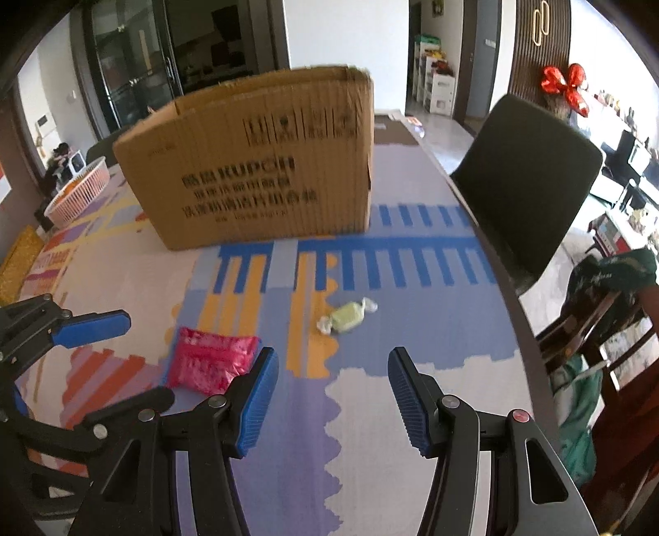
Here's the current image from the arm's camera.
The point at (227, 87) further away than the point at (547, 294)? True or false?

false

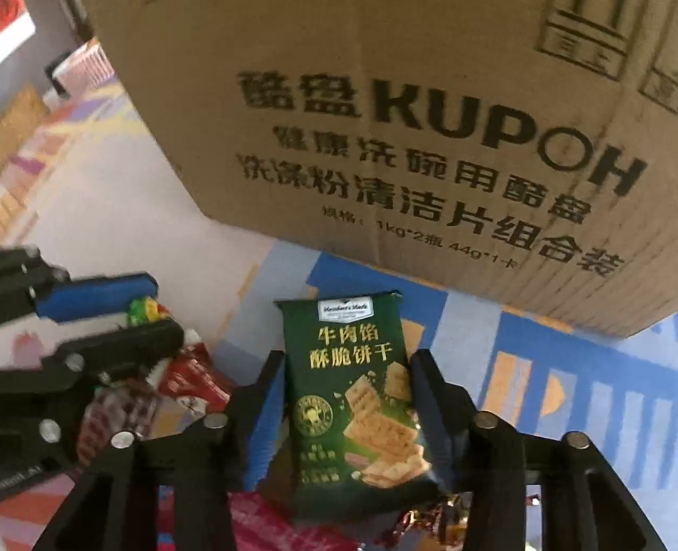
The point at (455, 370) further away than the point at (109, 238)? True or false?

false

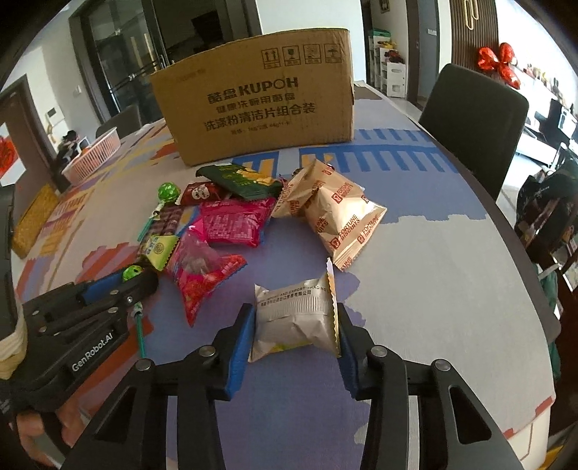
The point at (151, 209) further away than the point at (172, 300)? True or false?

true

